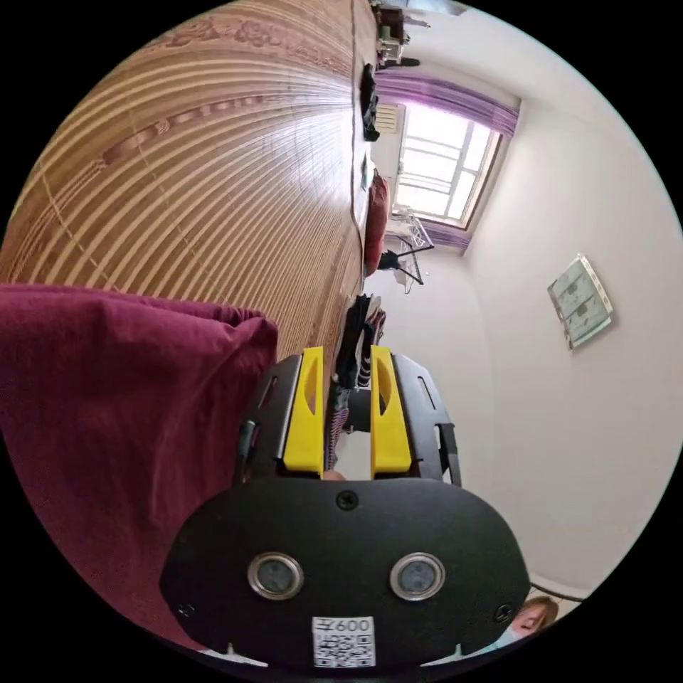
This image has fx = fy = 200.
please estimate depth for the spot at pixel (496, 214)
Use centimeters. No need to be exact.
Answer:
351 cm.
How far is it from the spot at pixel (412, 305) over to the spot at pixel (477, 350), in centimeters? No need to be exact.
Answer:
194 cm.
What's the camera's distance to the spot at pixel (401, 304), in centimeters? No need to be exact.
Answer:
476 cm.
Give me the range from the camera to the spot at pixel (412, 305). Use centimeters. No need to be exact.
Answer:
474 cm.
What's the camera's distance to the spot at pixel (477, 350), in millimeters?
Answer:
4176 mm.
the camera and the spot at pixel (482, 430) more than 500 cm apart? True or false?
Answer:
False.
